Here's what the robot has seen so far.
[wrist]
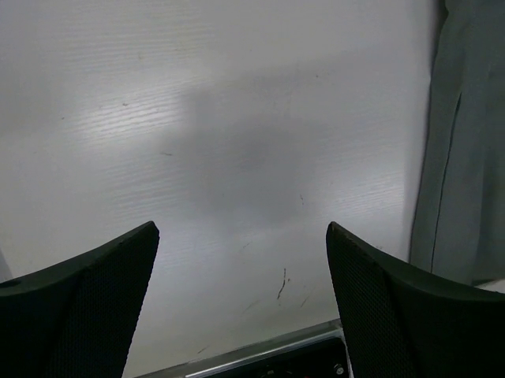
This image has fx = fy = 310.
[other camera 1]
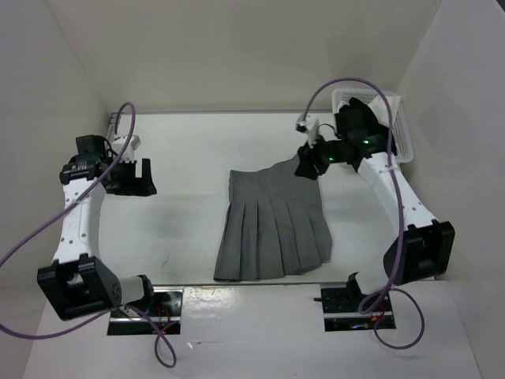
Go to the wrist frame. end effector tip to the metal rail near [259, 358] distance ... 0.29 meters
